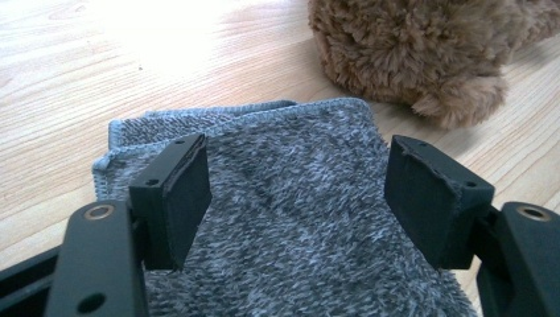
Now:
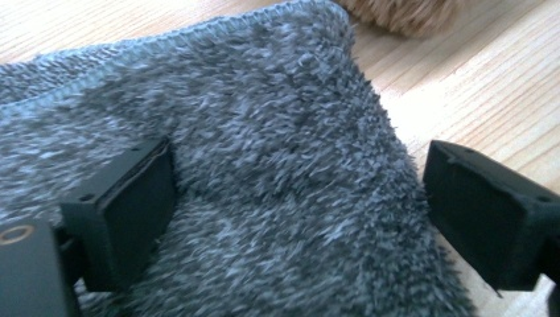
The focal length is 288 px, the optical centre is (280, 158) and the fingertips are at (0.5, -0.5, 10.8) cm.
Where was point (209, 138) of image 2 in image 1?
[296, 173]
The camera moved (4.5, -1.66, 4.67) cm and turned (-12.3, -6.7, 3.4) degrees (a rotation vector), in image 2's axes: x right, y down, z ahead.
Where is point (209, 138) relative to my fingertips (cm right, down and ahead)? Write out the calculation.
Same point in image 1: (296, 173)
Lens distortion: small
Without the rotation = (296, 173) rotated by (12.3, 6.7, -3.4) degrees = (330, 108)
Disparity in x = 330 - 209 = 121 px
Pixels from centre = 330 - 280 = 50 px
Depth = (focal length * move right - pixels from centre * move ahead) / disparity = (288 * 4.5 - 50 * 4.67) / 121 = (1296 - 233.5) / 121 = 1062.5 / 121 = 8.8 cm
Right of the camera = (x - centre x) * depth / focal length = (209 - 280) * 8.8 / 288 = -2.2 cm
Down from the camera = (y - centre y) * depth / focal length = (138 - 158) * 8.8 / 288 = -0.6 cm
Offset = (right, down, depth) - fingertips = (-2.2, -0.6, 8.8) - (0.5, -0.5, 10.8) = (-2.7, -0.1, -2.0) cm
Between the fingers? maybe
